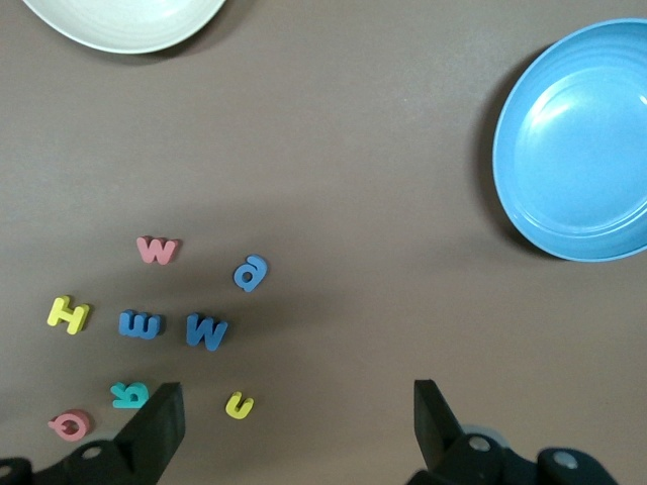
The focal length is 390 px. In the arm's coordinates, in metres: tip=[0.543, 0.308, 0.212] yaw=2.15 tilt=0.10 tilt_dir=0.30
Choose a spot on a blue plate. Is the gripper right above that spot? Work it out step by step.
Blue plate: pixel (571, 128)
Spot straight below the gripper: (318, 259)
Error right in the image ≈ 0.225 m
Error up in the image ≈ 0.118 m
Image right, in the arm's axes = (cos(yaw), sin(yaw)) = (cos(2.15), sin(2.15)) = (-0.547, 0.837)
Image up, in the arm's axes = (-sin(yaw), cos(yaw)) = (-0.837, -0.547)
Move = error right × image right + error up × image up = 0.225 × (-0.547, 0.837) + 0.118 × (-0.837, -0.547) = (-0.222, 0.124) m
Target = tip + move = (0.543, 0.308) + (-0.222, 0.124) = (0.321, 0.432) m
Length of the move = √((-0.222)² + 0.124²) = 0.254 m
Lined up (within 0.02 m)? 0.254 ≥ 0.02, so no
